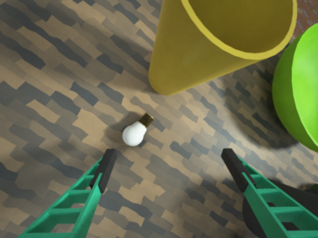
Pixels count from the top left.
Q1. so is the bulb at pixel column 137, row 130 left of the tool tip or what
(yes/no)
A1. yes

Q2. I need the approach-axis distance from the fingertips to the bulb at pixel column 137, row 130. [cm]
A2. about 2.7 cm

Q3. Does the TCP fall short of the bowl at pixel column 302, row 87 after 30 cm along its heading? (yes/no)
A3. no

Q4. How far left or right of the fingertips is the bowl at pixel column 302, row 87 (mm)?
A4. 239 mm to the right

